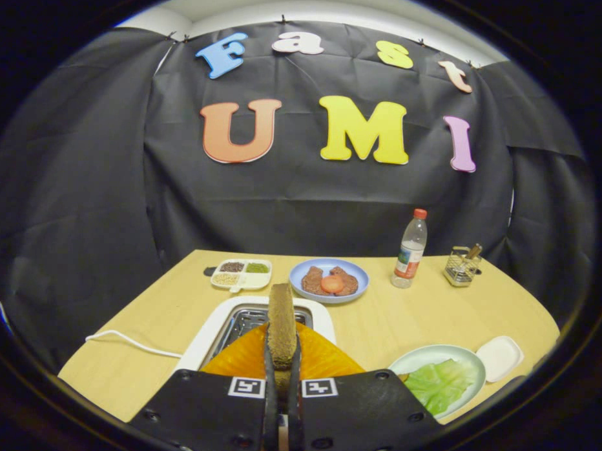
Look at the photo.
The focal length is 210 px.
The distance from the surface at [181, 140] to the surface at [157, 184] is 24 centimetres.
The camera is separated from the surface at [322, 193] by 78 centimetres.
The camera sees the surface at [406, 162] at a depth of 74 centimetres.
